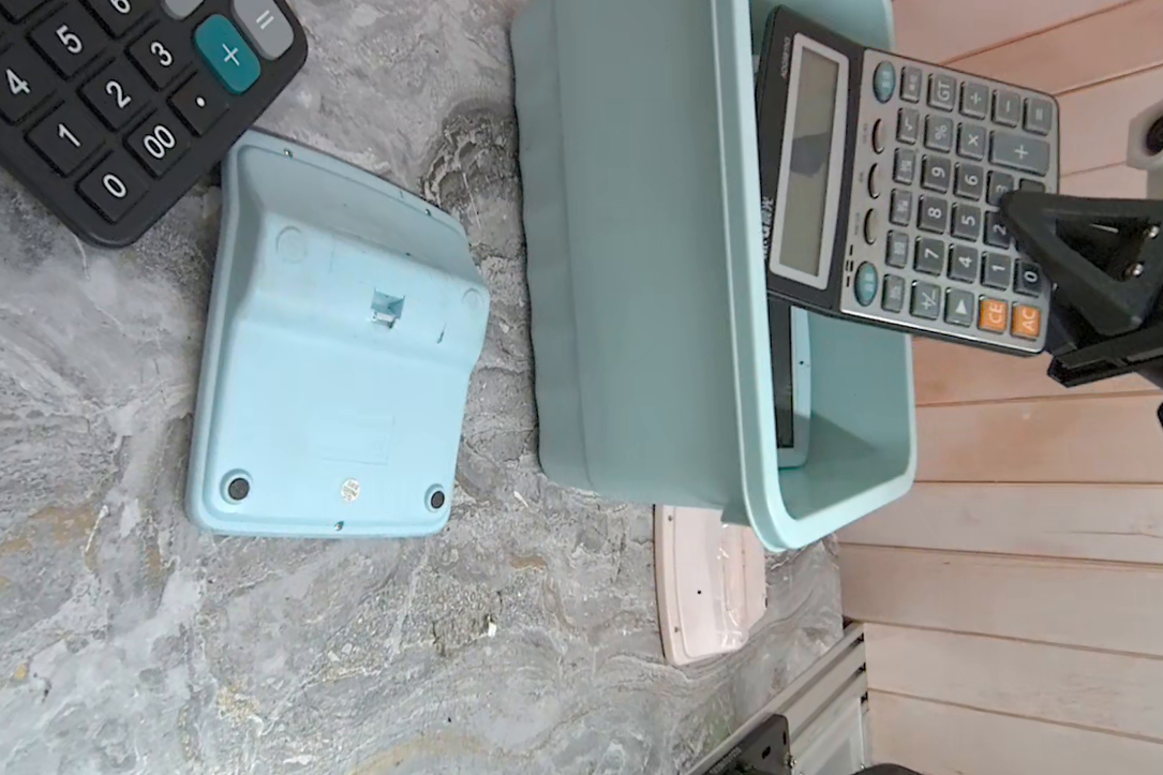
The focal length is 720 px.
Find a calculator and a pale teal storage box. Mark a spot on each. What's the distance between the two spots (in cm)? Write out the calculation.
Calculator: at (900, 147), depth: about 36.6 cm
Pale teal storage box: at (637, 35), depth: about 31.6 cm
Gap across the image: about 14.4 cm
Depth gap = 36.6 - 31.6 = 5.0 cm
Straight-line distance = sqrt(gap across the image^2 + depth gap^2) = sqrt(14.4^2 + 5.0^2) = 15.2 cm
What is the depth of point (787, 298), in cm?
35.2
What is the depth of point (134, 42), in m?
0.228
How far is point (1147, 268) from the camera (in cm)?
34.0
